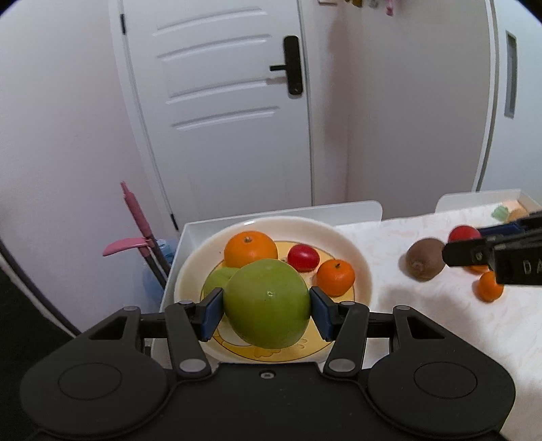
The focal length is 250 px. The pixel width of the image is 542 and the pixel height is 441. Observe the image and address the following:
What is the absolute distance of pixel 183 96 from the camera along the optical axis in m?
0.957

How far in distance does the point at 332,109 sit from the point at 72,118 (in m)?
1.067

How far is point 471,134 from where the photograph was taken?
0.373 meters

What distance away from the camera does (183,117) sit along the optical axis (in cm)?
101.5

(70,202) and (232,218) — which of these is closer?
(232,218)

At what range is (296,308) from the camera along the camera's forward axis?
4.92 inches

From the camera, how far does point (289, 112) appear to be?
1.046 metres

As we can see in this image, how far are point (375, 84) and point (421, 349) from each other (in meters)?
0.941

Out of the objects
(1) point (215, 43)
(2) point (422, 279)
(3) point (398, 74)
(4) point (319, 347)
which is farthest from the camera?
(1) point (215, 43)

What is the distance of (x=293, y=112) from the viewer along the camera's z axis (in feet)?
3.428

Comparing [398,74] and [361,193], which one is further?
[361,193]

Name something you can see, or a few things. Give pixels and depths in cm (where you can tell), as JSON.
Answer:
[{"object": "small red fruit", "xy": [303, 257], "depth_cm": 27.3}, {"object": "small tangerine", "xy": [489, 287]}, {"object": "large green apple", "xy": [267, 301], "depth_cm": 12.2}, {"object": "white bowl", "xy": [355, 253], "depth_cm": 26.4}]

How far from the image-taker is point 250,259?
0.256m

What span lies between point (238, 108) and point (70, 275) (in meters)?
0.928

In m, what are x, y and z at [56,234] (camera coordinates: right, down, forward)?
(-0.586, -0.002, 0.519)

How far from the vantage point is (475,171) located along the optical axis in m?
0.388

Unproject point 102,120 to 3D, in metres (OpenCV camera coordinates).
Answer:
(-0.642, -0.443, 0.753)

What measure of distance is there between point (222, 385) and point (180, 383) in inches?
0.43
